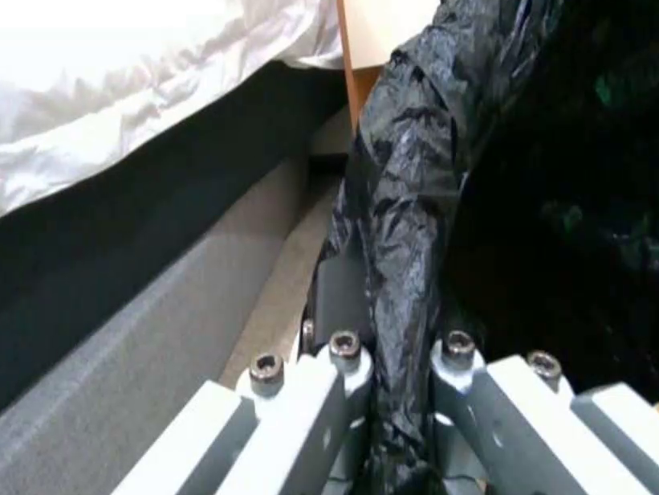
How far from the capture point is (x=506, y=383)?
7.9cm

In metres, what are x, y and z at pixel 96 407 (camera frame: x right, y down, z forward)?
(-0.239, 0.124, 0.406)

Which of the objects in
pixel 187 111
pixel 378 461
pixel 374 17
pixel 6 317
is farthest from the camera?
pixel 374 17

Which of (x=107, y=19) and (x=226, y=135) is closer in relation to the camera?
(x=107, y=19)

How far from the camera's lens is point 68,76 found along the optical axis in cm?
33.7

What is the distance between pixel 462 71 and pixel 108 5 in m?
0.366

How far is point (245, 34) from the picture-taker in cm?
51.6

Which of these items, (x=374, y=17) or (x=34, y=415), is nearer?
(x=34, y=415)

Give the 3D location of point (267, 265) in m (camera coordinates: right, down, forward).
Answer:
(-0.125, 0.028, 0.807)

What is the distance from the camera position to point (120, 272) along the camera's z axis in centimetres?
45.1

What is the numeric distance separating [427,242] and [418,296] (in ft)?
0.040

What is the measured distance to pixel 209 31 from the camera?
1.544 ft

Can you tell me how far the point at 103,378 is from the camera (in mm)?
415

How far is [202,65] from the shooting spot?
1.559ft

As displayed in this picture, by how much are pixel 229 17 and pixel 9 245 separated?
0.980 ft

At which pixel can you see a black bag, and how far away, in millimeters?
(412,173), 112 millimeters

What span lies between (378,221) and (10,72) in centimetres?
32.3

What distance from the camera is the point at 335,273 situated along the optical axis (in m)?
0.117
